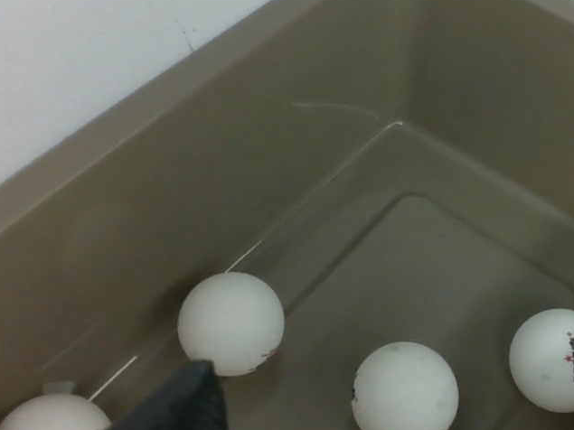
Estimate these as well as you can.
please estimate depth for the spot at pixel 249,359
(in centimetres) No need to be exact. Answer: Close to 31 centimetres.
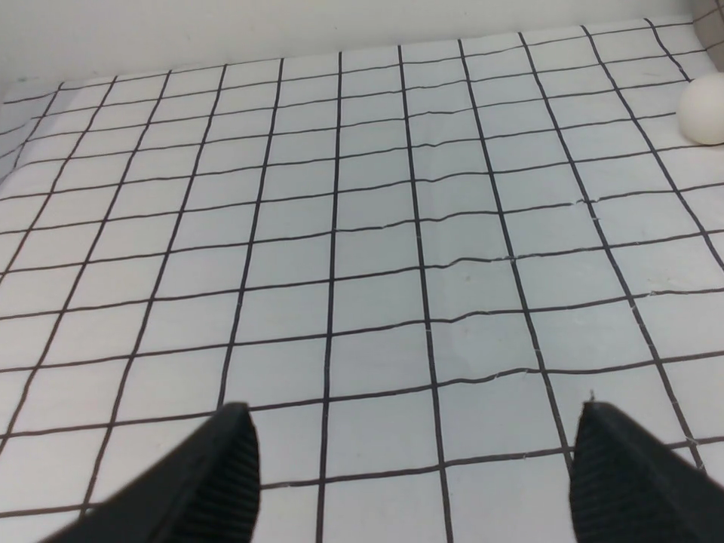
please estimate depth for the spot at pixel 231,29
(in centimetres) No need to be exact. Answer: Close to 57 centimetres.
